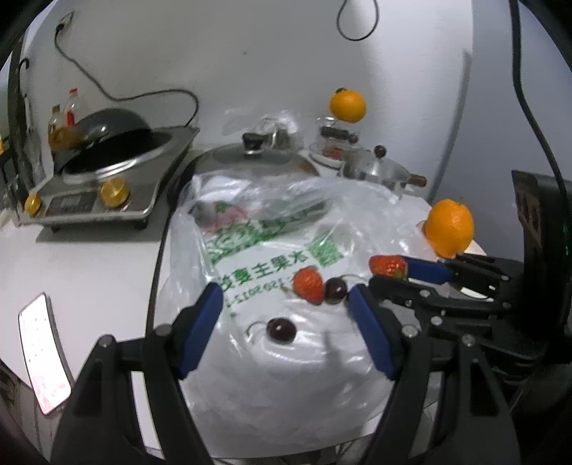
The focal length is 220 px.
Input: which one is more distant pixel (260,318) or pixel (276,219)
Use a full sentence.
Output: Measured from the camera, the farther of pixel (260,318) and pixel (276,219) is pixel (276,219).
Input: which one is more distant pixel (196,393) or pixel (373,369)
Use a full sentence.
Output: Measured from the camera, the farther of pixel (196,393) and pixel (373,369) is pixel (373,369).
Input: which one is more distant pixel (314,390) or the black wok at pixel (107,150)
Use a full sentence.
Output: Measured from the camera, the farther of pixel (314,390) and the black wok at pixel (107,150) is the black wok at pixel (107,150).
Input: which one is more distant pixel (337,325) or pixel (356,292)
Use a full sentence.
Output: Measured from the camera, the farther of pixel (337,325) and pixel (356,292) is pixel (337,325).
Input: In three-dimensional space, how far apart are the black wok at pixel (107,150) and pixel (356,292)? Use a full sentence.
Output: The estimated distance from pixel (356,292) to the black wok at pixel (107,150) is 0.480 metres.
Input: From pixel (260,318), how far is pixel (276,219)? Use a full sentence.
Output: The segment joining pixel (260,318) and pixel (276,219) has a length of 0.136 metres.
